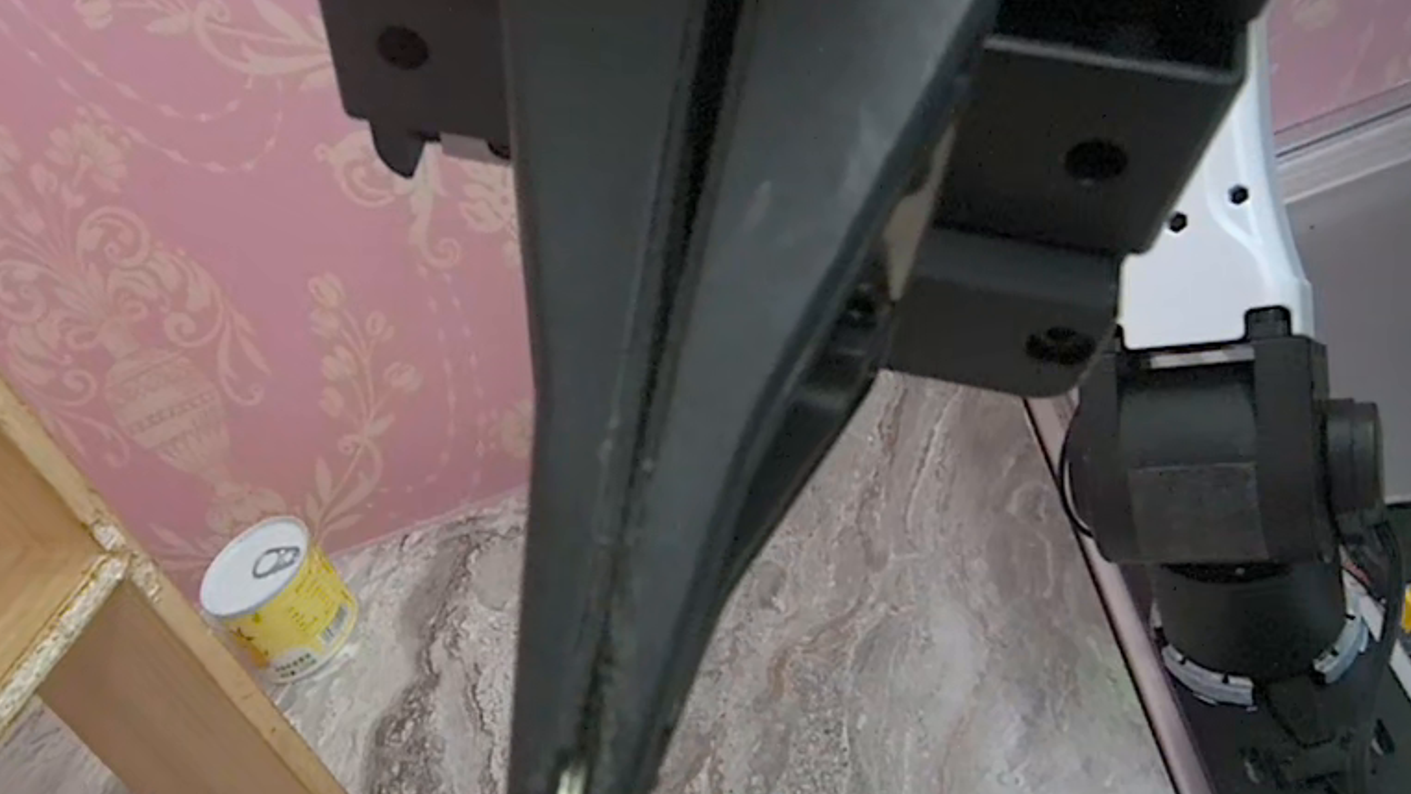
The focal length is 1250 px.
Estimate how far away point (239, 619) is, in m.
0.737
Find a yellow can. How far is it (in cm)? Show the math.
Position in the image: (274, 596)
Opposite edges: (235, 539), (322, 666)
Span in pixels = sqrt((322 - 235)^2 + (666 - 539)^2) = 154 px
Real span ≈ 9.1 cm
Depth = focal length * real span / span in pixels = 1250 * 9.1 / 154 = 73.9 cm
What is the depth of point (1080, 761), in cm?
48.8
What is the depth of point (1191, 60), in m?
0.129
